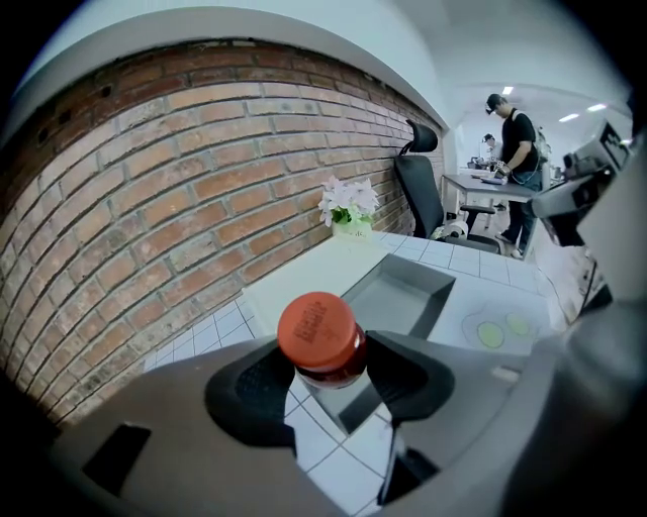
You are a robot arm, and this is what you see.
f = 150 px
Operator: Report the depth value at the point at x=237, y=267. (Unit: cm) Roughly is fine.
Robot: Close to 36cm.
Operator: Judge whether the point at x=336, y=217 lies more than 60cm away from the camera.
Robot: Nope
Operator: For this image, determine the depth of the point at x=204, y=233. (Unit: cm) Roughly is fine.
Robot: It's 29cm away.
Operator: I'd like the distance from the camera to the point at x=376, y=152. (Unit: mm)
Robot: Looks like 626mm.
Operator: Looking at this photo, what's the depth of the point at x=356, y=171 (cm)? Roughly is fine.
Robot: Looks like 56cm.
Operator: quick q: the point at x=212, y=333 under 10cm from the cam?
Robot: Nope
